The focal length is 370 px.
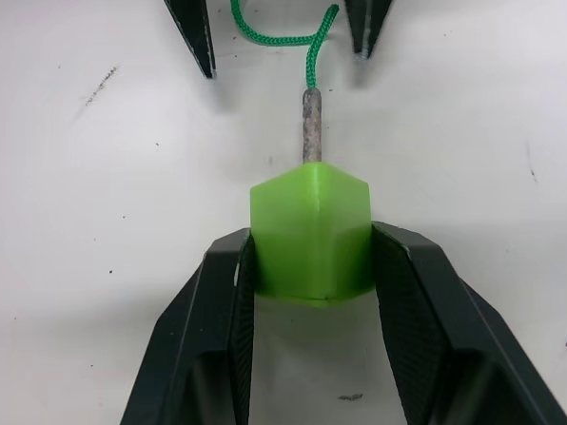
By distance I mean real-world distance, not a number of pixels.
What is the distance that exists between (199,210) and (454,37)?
0.097m

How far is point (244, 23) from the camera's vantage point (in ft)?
0.395

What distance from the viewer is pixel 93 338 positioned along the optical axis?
0.094 metres

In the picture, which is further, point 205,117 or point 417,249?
point 205,117

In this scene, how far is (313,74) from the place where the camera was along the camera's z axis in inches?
4.45

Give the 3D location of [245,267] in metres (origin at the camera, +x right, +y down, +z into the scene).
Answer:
(-0.008, 0.012, 0.079)

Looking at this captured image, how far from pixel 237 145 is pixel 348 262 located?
4.9 cm

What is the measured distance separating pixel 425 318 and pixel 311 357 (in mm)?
38

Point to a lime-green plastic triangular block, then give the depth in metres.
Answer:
(310,234), 0.078 metres

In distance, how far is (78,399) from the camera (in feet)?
0.297

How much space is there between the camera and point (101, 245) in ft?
0.329

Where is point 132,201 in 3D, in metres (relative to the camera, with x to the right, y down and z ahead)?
(-0.043, -0.003, 0.104)

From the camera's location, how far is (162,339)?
0.061 m

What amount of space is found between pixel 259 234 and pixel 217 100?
0.047 meters

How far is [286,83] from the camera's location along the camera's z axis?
114mm

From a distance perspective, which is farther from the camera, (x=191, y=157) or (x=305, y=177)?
(x=191, y=157)

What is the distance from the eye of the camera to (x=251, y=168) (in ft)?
0.349
